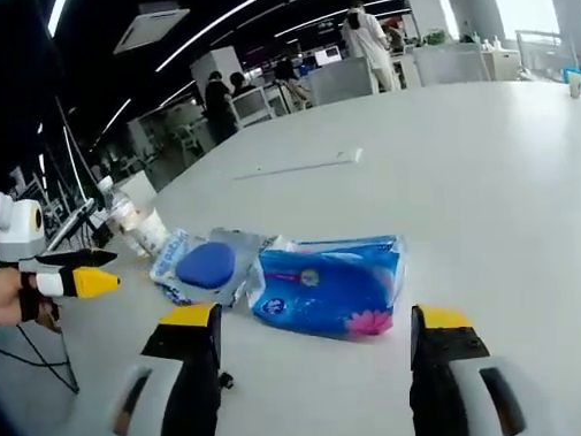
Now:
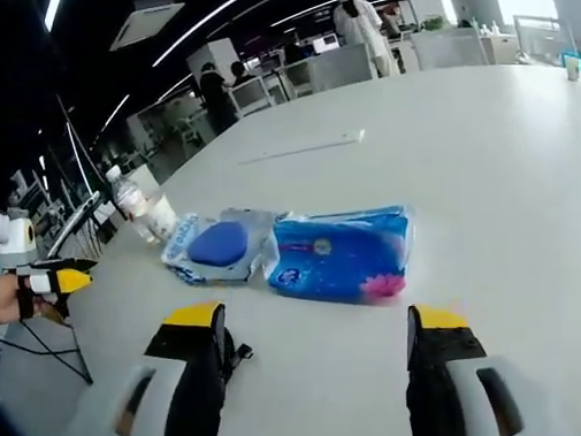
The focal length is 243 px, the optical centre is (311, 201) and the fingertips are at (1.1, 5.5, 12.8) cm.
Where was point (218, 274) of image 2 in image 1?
[203, 296]
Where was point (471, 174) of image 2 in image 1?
[468, 199]
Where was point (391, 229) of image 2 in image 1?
[382, 263]
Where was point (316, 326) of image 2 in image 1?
[300, 360]
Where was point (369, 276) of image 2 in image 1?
[356, 312]
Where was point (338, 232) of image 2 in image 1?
[326, 264]
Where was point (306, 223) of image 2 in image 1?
[292, 253]
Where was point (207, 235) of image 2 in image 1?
[196, 254]
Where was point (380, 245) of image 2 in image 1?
[368, 280]
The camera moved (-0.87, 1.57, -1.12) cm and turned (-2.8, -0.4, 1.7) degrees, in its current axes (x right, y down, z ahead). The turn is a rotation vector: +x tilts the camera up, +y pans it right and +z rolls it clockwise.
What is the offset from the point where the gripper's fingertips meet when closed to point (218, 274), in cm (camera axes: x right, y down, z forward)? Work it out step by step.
In image 1: (203, 296)
Lens distortion: too large to triangulate
Depth ≈ 26.2 cm
Right of the camera ≈ -11.0 cm
Down from the camera ≈ 8.6 cm
From the fingertips = (right, down, depth) − fingertips = (-11.0, 8.6, 26.2) − (1.1, 5.5, 12.8) = (-12.1, 3.1, 13.4) cm
If I closed now, would that point be between the fingertips? no
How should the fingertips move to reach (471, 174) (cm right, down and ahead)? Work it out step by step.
In image 1: (468, 199)
Lens distortion: too large to triangulate
Depth ≈ 24.4 cm
Right of the camera ≈ 19.1 cm
Down from the camera ≈ -3.2 cm
From the fingertips = (right, down, depth) − fingertips = (19.1, -3.2, 24.4) − (1.1, 5.5, 12.8) = (18.0, -8.7, 11.6) cm
If I closed now, would that point be between the fingertips? no
